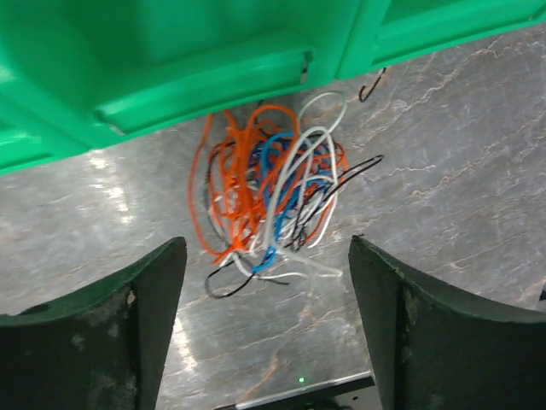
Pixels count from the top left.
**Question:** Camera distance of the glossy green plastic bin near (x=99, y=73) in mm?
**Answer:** 165 mm

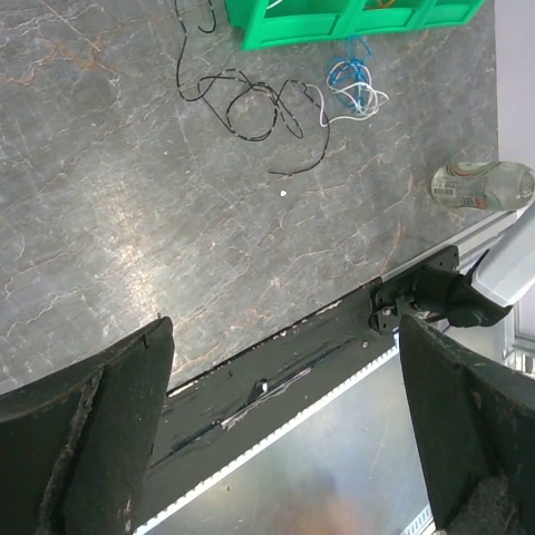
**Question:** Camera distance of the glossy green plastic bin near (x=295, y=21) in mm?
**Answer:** 397 mm

